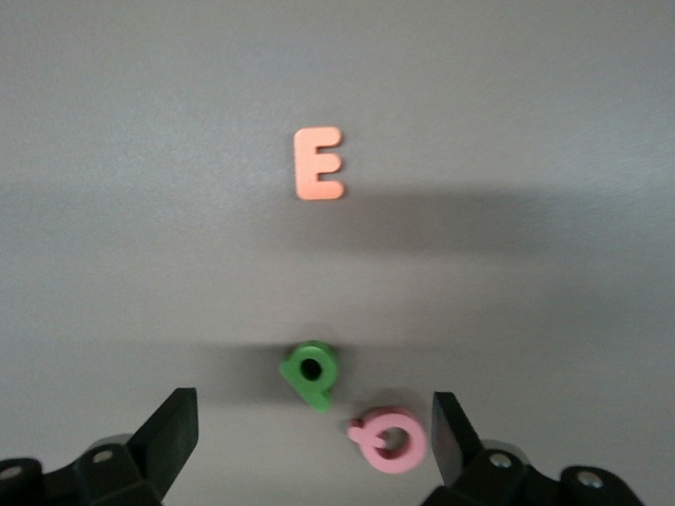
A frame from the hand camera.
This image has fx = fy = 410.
**From the camera, how far is the surface at (399, 354)?**
201 mm

**the depth at the surface at (169, 90)?**
185 mm

**Along the viewing direction, how far away is the surface at (291, 260)?**
196 mm

**Less than 400 mm between the lens and the surface at (100, 417)? (Y/N)**
Y

